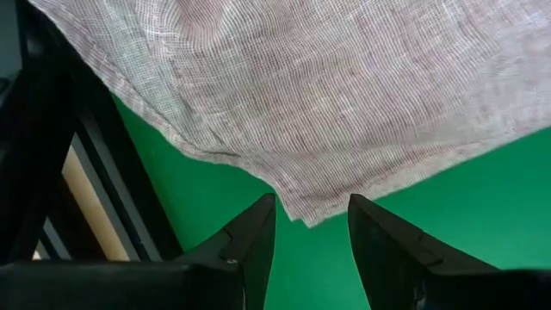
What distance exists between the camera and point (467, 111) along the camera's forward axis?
0.420 feet

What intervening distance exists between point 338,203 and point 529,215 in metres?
0.103

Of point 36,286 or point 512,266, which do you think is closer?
point 36,286

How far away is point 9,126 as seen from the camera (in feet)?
0.361

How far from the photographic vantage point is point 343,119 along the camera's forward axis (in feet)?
0.423

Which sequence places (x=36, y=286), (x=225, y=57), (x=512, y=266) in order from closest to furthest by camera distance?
1. (x=36, y=286)
2. (x=225, y=57)
3. (x=512, y=266)

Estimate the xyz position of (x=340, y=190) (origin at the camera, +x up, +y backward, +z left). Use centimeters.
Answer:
(-1.8, -14.9, -3.3)

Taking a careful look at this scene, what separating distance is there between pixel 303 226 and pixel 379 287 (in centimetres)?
9.1

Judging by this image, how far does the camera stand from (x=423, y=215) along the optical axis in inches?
6.19

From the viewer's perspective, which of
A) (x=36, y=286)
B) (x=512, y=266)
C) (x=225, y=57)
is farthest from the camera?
(x=512, y=266)

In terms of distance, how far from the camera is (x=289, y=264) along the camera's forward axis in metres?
0.175

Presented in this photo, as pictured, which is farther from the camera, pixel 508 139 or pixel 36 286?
pixel 508 139

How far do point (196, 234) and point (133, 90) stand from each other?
9.4cm

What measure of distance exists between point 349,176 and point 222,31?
0.299ft

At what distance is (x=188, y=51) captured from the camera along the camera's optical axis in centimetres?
11.7

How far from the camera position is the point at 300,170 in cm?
14.6

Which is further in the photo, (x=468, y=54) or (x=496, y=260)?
(x=496, y=260)

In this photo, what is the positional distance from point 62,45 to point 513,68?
0.686 ft

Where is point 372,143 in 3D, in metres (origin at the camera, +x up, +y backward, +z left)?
(0.007, -0.136, -0.046)

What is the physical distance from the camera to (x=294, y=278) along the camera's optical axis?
177 mm

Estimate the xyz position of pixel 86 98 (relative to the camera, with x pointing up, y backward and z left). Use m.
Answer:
(0.031, -0.144, 0.100)

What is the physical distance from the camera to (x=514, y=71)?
0.399 ft

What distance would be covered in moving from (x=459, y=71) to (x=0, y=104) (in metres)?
0.190
